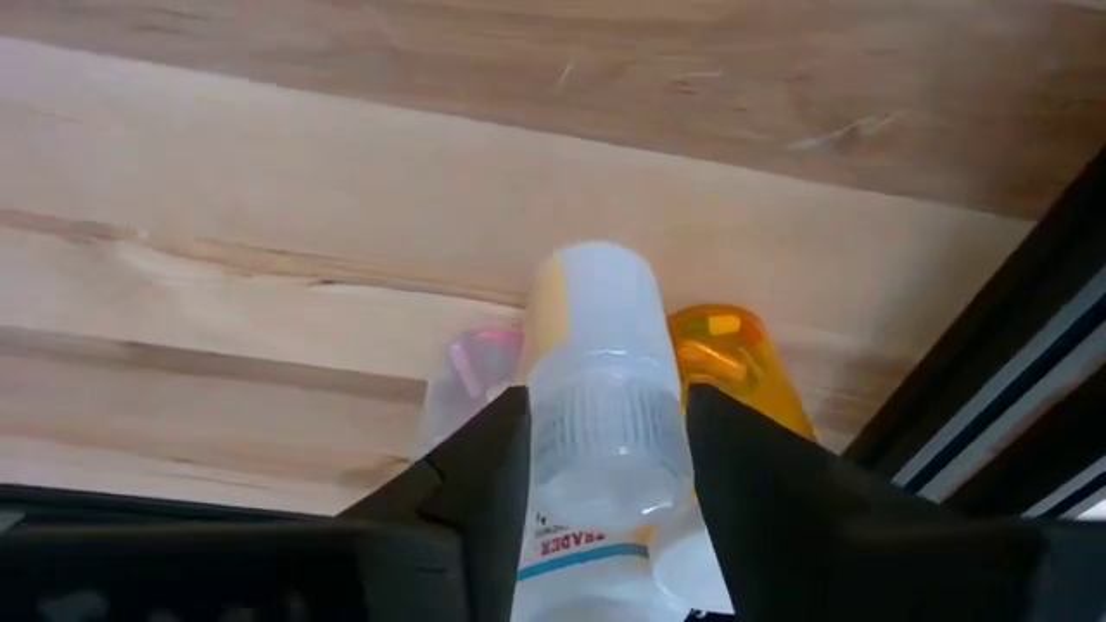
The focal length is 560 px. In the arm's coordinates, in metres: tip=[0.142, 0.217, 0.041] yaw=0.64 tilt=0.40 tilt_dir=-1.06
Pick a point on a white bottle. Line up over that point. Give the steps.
White bottle: at (595, 406)
Spot straight below the gripper: (619, 405)
Offset right in the image ~ -0.005 m
Offset up in the image ~ 0.004 m
Image right, in the arm's axes = (cos(yaw), sin(yaw)) = (cos(0.64), sin(0.64)) = (0.802, 0.597)
Image up, in the arm's axes = (-sin(yaw), cos(yaw)) = (-0.597, 0.802)
Move = offset right * image right + offset up * image up = -0.005 * (0.802, 0.597) + 0.004 * (-0.597, 0.802) = (-0.006, 0.000) m
Target = tip + move = (0.142, 0.217) + (-0.006, 0.000) = (0.136, 0.217) m
Distance to move = sqrt((-0.006)**2 + 0.000**2) = 0.006 m
Already lined up (within 0.02 m)? 0.006 < 0.02, so yes
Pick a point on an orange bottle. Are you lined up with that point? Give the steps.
Orange bottle: at (735, 353)
Spot straight below the gripper: (619, 405)
Offset right in the image ~ 0.032 m
Offset up in the image ~ -0.020 m, after correcting for the viewing angle (in raw pixels, the point is above the landing spot)
Image right, in the arm's axes = (cos(yaw), sin(yaw)) = (cos(0.64), sin(0.64)) = (0.802, 0.597)
Image up, in the arm's axes = (-sin(yaw), cos(yaw)) = (-0.597, 0.802)
Move = offset right * image right + offset up * image up = 0.032 * (0.802, 0.597) + (-0.020) * (-0.597, 0.802) = (0.038, 0.003) m
Target = tip + move = (0.142, 0.217) + (0.038, 0.003) = (0.180, 0.220) m
Distance to move = sqrt(0.038**2 + 0.003**2) = 0.038 m
Lined up (within 0.02 m)? 0.038 >= 0.02, so no
